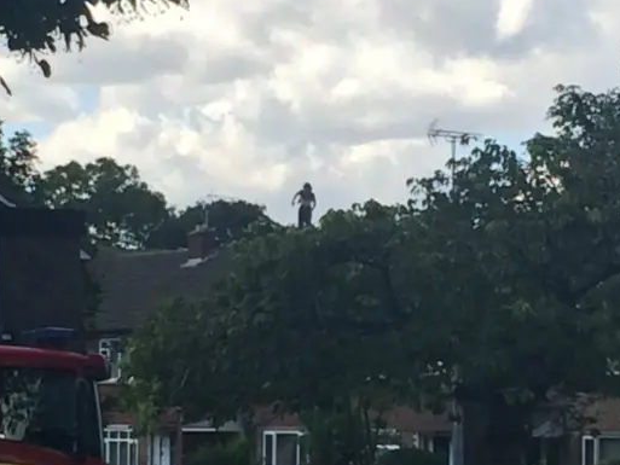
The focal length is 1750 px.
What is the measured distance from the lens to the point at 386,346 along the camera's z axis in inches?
899

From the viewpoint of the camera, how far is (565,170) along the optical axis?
23.4 meters

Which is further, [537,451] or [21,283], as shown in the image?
[537,451]

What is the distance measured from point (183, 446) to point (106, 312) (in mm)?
8627

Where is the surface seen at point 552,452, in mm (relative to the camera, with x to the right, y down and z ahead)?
(6839, 6192, 49035)

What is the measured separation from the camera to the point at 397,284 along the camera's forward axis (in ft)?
75.9

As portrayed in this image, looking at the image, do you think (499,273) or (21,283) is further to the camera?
(21,283)

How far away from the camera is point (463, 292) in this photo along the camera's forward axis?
22.9 m

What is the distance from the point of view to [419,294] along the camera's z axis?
75.0 ft

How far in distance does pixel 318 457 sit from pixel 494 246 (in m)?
21.0

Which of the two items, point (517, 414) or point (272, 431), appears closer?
point (517, 414)

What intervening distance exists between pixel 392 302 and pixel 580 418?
3.42 m

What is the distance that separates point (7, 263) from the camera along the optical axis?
32545mm

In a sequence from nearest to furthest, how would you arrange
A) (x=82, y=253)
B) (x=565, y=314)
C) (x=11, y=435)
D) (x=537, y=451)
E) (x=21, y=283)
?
1. (x=11, y=435)
2. (x=565, y=314)
3. (x=21, y=283)
4. (x=82, y=253)
5. (x=537, y=451)

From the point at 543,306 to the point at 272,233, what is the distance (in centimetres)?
411

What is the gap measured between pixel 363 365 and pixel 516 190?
10.3ft

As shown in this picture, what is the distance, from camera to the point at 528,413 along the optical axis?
927 inches

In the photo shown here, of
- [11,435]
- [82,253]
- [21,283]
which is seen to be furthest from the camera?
[82,253]

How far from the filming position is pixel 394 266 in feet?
75.8

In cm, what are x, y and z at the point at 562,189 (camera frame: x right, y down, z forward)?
(338, -58, 2334)

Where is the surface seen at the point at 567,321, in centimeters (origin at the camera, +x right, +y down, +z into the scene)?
(329, 114, 2231)

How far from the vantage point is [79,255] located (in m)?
33.6

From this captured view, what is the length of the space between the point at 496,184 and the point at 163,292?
38358 mm
